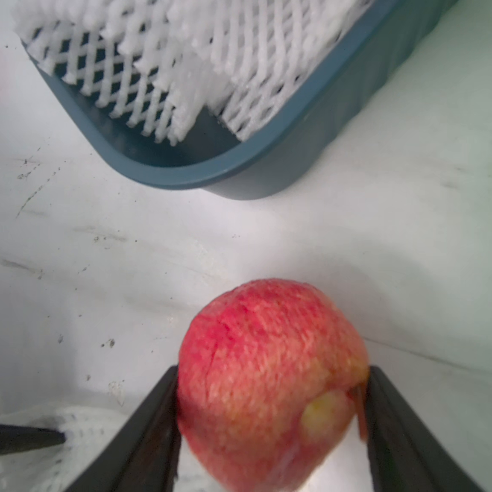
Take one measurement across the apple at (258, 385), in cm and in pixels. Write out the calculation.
True size ≈ 5.6 cm
Endpoints: (177, 385), (365, 385)
Size in the image = 365 - 177 = 188 px
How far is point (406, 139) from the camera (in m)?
0.131
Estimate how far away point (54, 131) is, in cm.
20.7
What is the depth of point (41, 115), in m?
0.215
